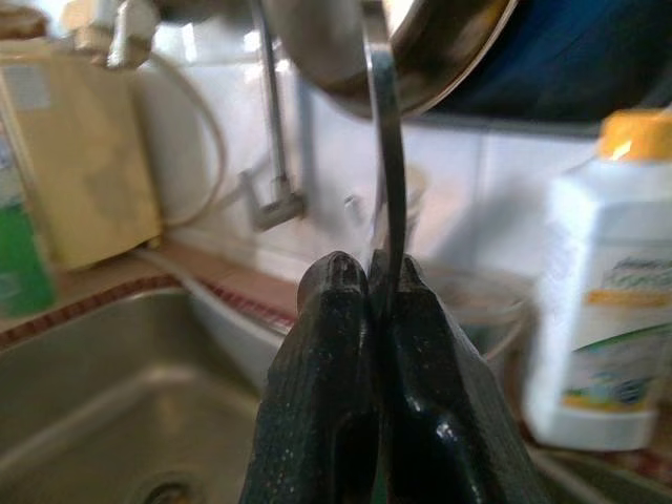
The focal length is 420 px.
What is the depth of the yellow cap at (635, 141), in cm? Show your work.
Real size ≈ 2.9 cm
Opposite edges: (635, 110), (635, 160)
Apparent size = 160 - 110 = 50 px
Depth = focal length · real size / apparent size = 420 · 2.9 / 50 = 24.4 cm
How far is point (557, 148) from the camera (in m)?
0.329
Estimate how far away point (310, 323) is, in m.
0.068
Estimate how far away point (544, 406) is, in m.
0.295
